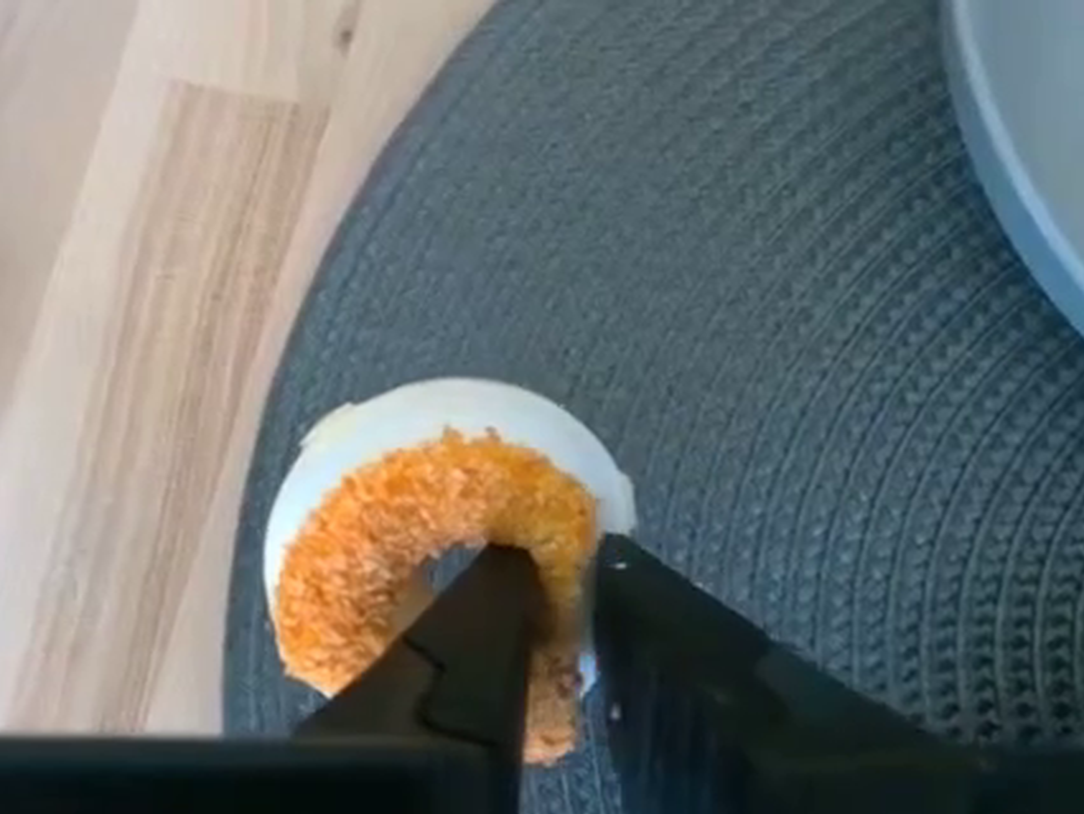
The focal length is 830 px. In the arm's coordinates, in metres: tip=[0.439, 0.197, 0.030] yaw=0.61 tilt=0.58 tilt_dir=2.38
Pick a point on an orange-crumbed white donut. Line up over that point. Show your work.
Orange-crumbed white donut: at (426, 550)
Spot straight below the gripper: (556, 598)
Gap right in the picture: about -0.015 m
Gap up in the picture: about 0.004 m
Picture right, in the arm's axes = (cos(yaw), sin(yaw)) = (cos(0.61), sin(0.61)) = (0.820, 0.573)
Picture up, in the arm's axes = (-sin(yaw), cos(yaw)) = (-0.573, 0.820)
Move = gap right * picture right + gap up * picture up = -0.015 * (0.820, 0.573) + 0.004 * (-0.573, 0.820) = (-0.015, -0.005) m
New position = tip + move = (0.439, 0.197) + (-0.015, -0.005) = (0.424, 0.192) m
Distance to move = sqrt((-0.015)^2 + (-0.005)^2) = 0.016 m
Lined up before moving (within 0.02 m)? 0.016 < 0.02, so yes
